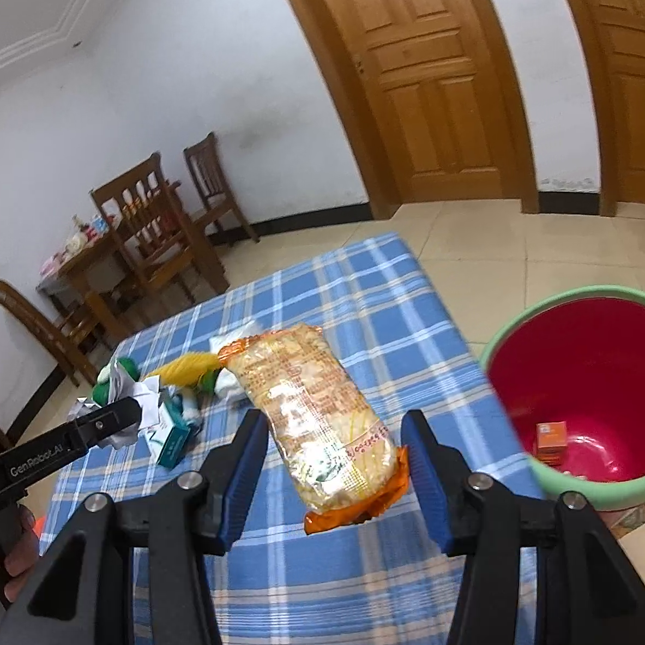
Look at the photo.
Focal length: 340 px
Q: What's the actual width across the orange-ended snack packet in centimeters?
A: 3.5
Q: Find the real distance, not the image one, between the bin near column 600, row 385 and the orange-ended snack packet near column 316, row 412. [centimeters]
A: 42.3
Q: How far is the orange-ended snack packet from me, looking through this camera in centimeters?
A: 11.3
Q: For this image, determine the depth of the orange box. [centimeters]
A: 37.4
